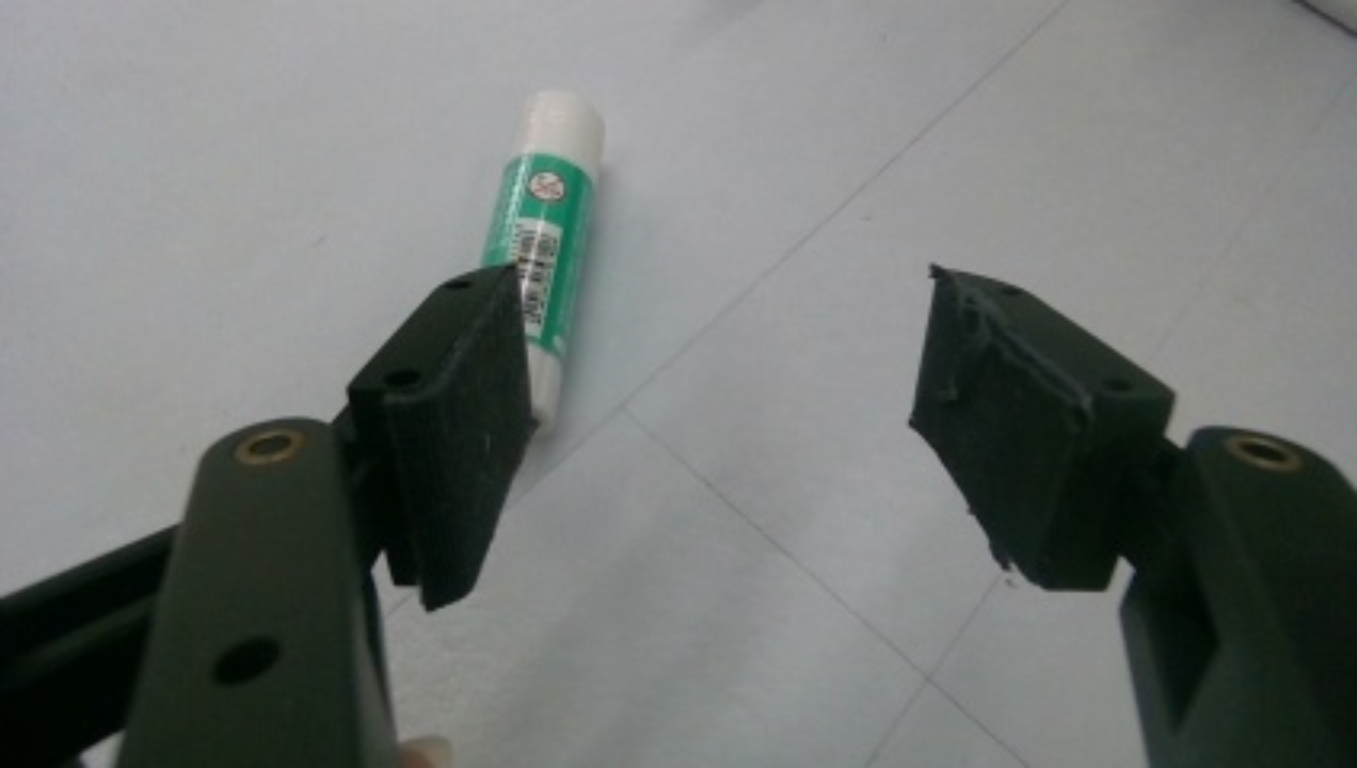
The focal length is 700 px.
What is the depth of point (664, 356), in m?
0.181
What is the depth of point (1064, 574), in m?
0.083
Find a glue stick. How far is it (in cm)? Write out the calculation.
Location: (545, 241)
Edges: (483, 246), (584, 264)
Apparent size = sqrt((584 - 483)^2 + (264 - 246)^2) = 103 px
Real size: about 2.5 cm
Depth = focal length * real size / apparent size = 700 * 2.5 / 103 = 17.0 cm
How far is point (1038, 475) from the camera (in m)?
0.082
